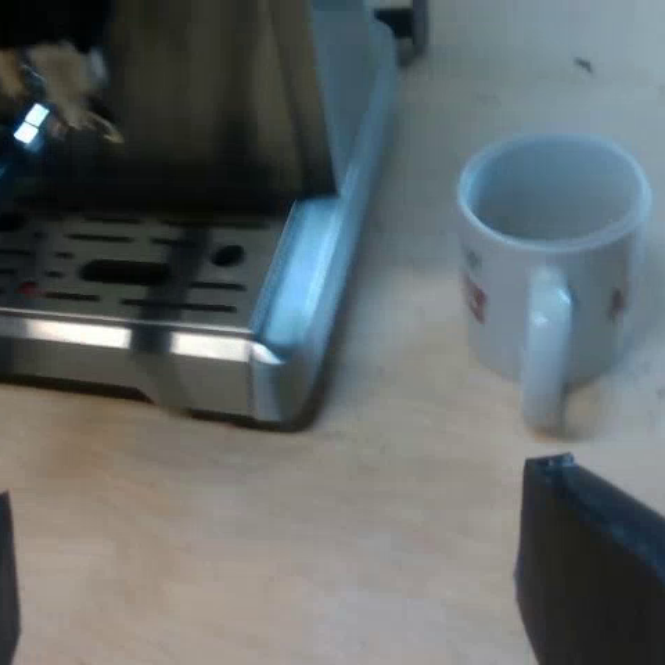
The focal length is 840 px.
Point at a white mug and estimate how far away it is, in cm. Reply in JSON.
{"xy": [547, 263], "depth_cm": 36.8}
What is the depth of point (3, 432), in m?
0.485
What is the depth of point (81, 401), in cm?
48.8
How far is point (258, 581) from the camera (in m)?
0.394
